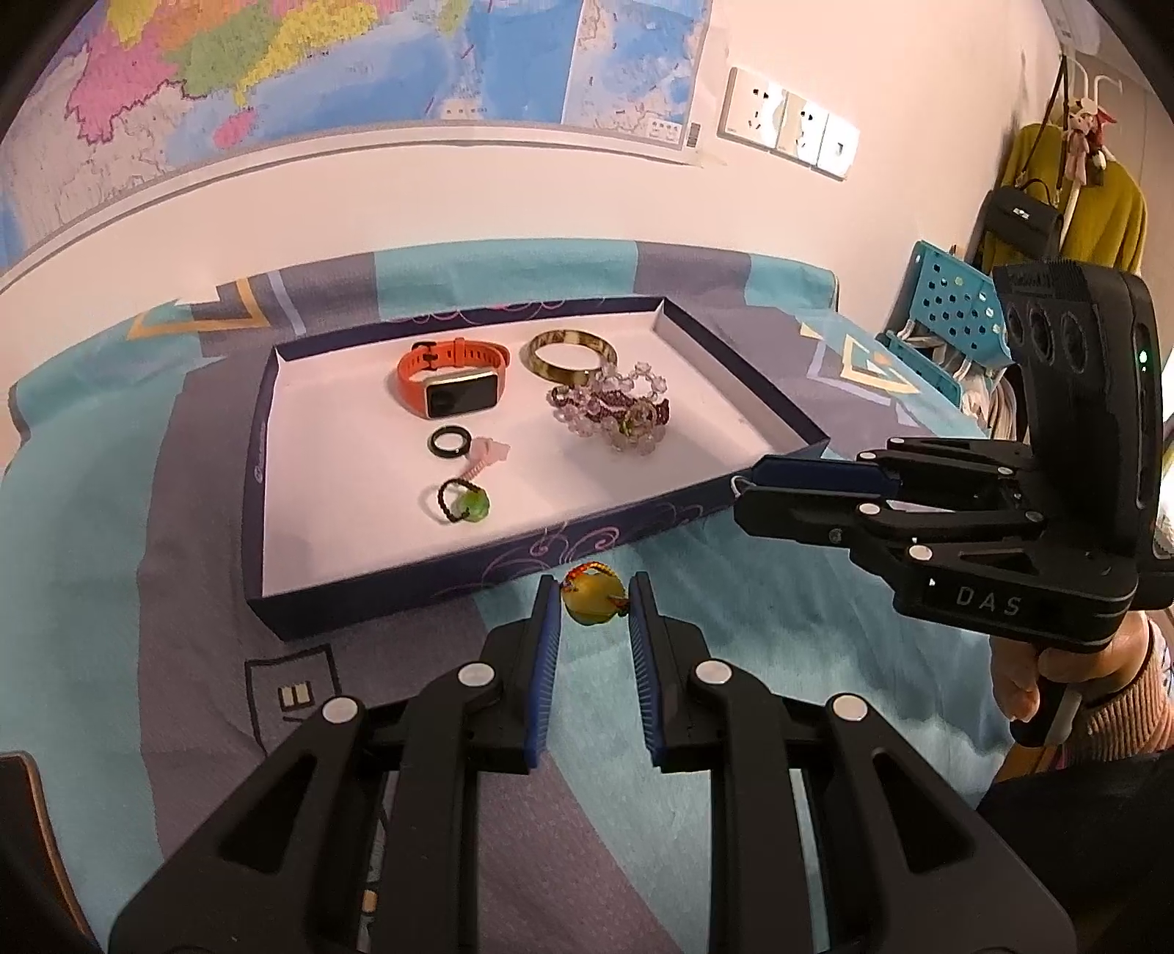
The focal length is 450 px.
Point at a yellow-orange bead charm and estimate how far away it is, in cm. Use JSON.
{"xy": [591, 595], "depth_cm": 12.4}
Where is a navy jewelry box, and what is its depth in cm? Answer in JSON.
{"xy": [478, 569], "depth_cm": 16.5}
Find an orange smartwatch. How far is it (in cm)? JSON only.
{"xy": [448, 380], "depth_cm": 23.1}
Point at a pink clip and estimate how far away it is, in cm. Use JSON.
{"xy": [489, 456], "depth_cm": 22.1}
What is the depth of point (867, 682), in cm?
16.7
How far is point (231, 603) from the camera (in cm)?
14.2
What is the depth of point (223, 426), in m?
0.210
